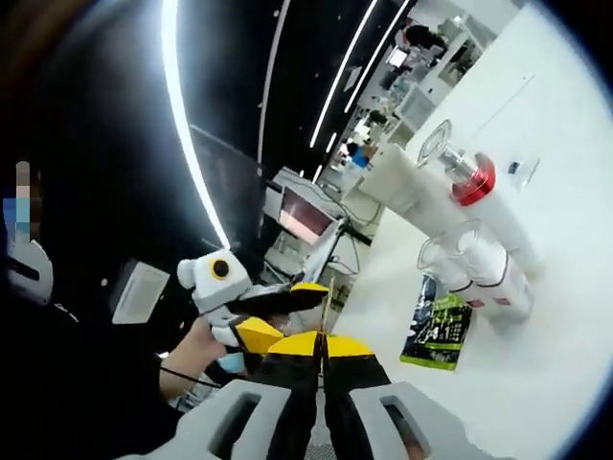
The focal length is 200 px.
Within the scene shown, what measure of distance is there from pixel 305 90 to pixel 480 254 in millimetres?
4645

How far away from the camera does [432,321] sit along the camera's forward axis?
22.5 centimetres

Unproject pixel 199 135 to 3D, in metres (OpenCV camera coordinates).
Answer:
(-0.420, -0.364, 0.553)

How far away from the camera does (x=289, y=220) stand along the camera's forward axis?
927 mm

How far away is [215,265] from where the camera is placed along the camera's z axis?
0.22 m

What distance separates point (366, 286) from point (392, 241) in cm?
14.6

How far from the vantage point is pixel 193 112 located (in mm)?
1766

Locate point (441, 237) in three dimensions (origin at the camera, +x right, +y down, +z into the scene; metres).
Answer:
(0.094, -0.001, 0.135)

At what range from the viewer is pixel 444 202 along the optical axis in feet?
0.43

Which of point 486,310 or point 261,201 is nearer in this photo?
point 486,310

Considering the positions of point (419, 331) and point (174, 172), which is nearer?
point (419, 331)

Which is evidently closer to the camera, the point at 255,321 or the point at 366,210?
the point at 255,321

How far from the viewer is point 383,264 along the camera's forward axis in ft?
1.68

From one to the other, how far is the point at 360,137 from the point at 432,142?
510.6 centimetres

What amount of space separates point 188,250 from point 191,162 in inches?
79.24

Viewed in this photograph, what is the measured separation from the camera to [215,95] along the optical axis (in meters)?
1.85

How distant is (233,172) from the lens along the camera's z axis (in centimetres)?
64.6
